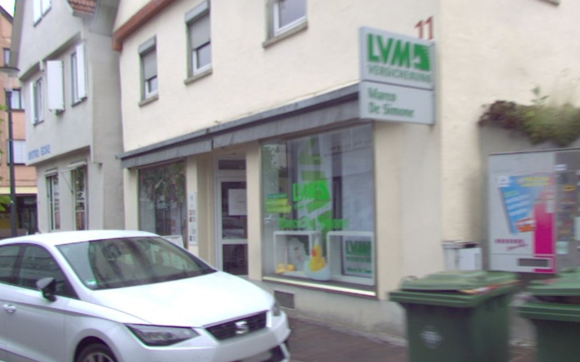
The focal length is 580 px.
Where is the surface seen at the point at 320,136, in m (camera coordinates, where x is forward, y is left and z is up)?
(8.35, -0.44, 0.62)

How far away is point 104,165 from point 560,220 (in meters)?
12.3

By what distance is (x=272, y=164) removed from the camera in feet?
30.4

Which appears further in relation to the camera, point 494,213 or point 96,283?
point 494,213

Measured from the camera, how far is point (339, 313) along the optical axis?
24.3 ft

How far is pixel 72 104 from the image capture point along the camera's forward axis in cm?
1660

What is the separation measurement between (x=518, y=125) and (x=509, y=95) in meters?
0.70

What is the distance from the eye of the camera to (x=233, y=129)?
9504mm

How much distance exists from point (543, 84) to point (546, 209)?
60.2 inches

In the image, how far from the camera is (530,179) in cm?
568

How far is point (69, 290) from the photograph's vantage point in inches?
192

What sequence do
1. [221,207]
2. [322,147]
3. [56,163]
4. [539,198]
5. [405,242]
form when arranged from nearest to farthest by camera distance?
[539,198]
[405,242]
[322,147]
[221,207]
[56,163]

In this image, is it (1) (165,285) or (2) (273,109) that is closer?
(1) (165,285)

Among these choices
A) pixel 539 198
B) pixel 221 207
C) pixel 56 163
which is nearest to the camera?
pixel 539 198

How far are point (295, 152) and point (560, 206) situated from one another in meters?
5.85

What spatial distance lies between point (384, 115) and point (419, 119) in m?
0.84

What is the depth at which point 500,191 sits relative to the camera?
5.82m

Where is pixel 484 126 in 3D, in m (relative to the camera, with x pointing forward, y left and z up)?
(6.26, -2.13, 0.57)

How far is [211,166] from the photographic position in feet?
37.1

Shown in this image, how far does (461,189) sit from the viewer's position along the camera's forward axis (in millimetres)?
6058

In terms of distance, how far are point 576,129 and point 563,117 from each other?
183mm

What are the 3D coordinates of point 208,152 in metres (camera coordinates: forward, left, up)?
(10.20, 1.40, 0.48)

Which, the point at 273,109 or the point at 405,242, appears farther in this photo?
the point at 273,109
